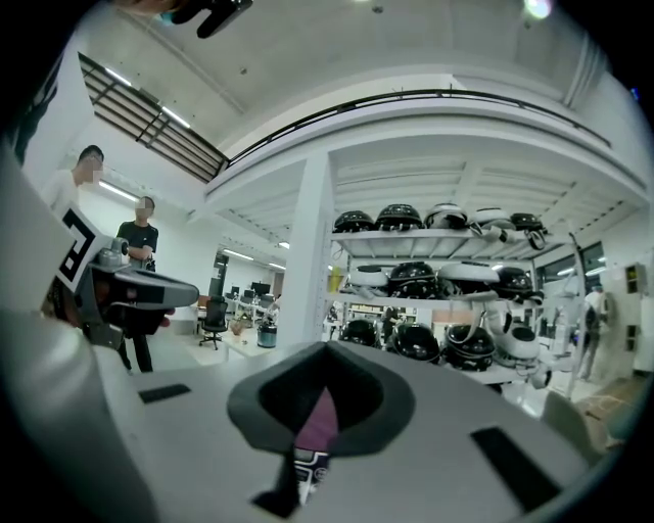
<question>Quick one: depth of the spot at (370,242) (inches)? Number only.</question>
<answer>44</answer>
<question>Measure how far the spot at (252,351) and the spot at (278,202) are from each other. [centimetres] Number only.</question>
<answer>224</answer>
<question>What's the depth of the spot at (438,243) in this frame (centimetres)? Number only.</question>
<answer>95</answer>
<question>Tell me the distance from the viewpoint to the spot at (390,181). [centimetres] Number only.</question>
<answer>174</answer>
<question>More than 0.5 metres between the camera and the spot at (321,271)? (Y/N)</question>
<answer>Y.</answer>
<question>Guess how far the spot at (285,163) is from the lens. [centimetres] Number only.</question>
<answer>139</answer>
